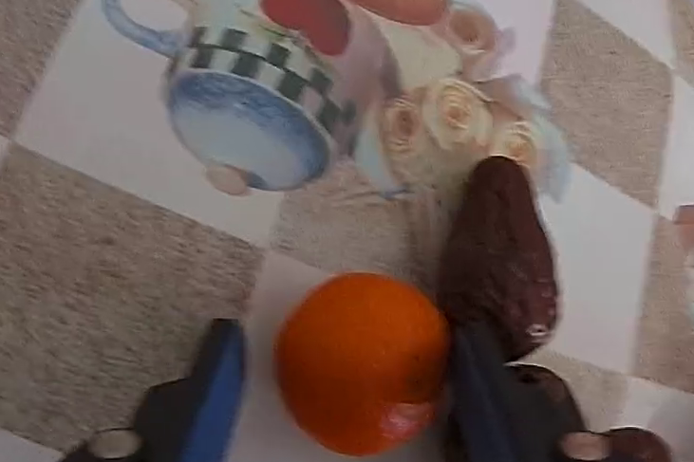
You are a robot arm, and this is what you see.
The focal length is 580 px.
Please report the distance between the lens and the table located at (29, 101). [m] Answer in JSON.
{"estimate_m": 0.120}
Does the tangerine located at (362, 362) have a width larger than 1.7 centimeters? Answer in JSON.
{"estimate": true}
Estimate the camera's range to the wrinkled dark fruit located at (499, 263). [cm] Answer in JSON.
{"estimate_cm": 12.8}
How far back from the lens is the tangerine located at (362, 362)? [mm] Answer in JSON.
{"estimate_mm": 109}
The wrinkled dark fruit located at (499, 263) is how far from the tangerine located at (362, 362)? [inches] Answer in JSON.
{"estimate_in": 1.6}
